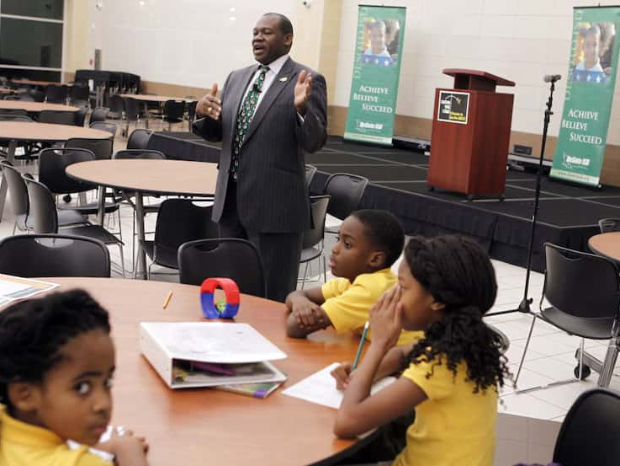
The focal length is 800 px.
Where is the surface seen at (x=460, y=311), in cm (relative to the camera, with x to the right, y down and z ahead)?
(33, 17, 177)

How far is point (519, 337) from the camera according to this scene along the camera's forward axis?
16.2ft

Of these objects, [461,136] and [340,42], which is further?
[340,42]

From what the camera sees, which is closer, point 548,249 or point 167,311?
point 167,311

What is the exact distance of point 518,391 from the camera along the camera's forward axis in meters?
4.06

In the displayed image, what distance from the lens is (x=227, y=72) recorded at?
51.6ft

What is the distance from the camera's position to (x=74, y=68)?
19124 millimetres

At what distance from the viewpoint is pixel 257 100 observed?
361 centimetres

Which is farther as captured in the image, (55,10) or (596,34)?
(55,10)

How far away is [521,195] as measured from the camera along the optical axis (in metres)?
8.49

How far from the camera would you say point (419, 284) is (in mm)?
1826

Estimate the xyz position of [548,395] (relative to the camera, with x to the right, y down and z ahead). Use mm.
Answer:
(1211, 823, 4059)

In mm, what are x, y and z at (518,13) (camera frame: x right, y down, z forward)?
(2825, -2974, 10854)

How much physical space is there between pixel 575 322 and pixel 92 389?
10.1ft

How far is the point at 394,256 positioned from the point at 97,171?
3.09 metres

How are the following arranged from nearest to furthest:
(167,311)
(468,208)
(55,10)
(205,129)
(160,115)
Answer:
(167,311) → (205,129) → (468,208) → (160,115) → (55,10)

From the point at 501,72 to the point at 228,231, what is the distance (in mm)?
8254

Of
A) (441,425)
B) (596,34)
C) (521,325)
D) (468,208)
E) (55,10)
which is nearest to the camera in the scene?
(441,425)

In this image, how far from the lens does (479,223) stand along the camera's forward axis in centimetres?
730

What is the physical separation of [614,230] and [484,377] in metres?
3.50

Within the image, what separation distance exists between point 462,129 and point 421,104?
4.57m

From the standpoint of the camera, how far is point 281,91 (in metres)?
3.55

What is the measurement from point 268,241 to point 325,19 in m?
10.4
